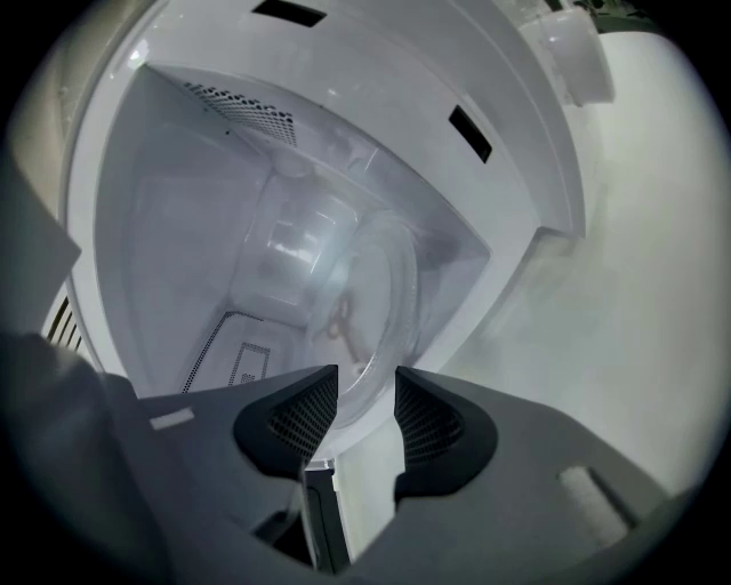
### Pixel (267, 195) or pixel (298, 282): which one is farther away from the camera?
pixel (298, 282)

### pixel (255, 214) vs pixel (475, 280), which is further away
pixel (255, 214)

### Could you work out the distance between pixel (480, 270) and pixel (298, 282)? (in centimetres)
31.7

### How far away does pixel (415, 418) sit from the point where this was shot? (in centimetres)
7.3

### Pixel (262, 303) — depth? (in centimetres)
31.6

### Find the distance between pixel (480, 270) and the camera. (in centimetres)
8.2

